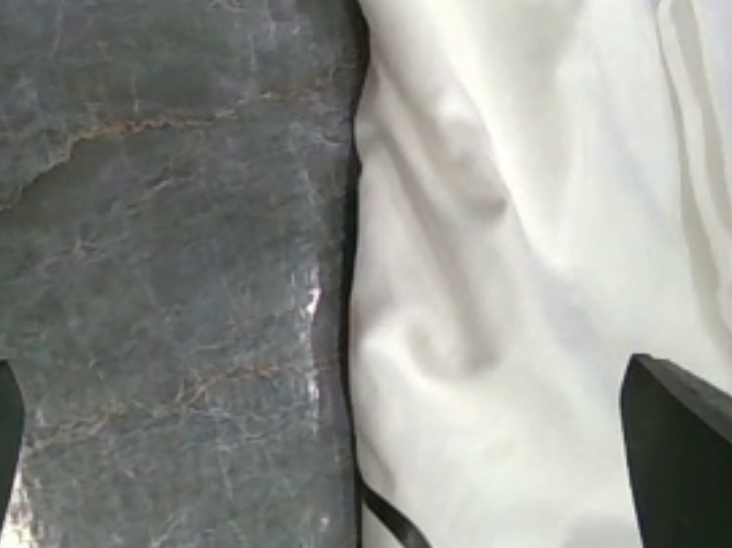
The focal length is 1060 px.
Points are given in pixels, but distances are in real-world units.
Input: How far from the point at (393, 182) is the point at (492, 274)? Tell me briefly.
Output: It's about 0.034 meters.
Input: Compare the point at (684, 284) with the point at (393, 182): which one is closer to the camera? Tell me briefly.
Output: The point at (393, 182) is in front.
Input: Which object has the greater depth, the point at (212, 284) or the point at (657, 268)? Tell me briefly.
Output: The point at (657, 268) is farther.
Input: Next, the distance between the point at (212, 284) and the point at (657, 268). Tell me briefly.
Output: ~0.150 meters
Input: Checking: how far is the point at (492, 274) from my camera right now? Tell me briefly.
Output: The point at (492, 274) sits about 0.265 meters away.
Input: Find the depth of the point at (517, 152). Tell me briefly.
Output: It's roughly 0.284 meters from the lens.
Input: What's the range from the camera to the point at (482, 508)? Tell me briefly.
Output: Maybe 0.293 meters.
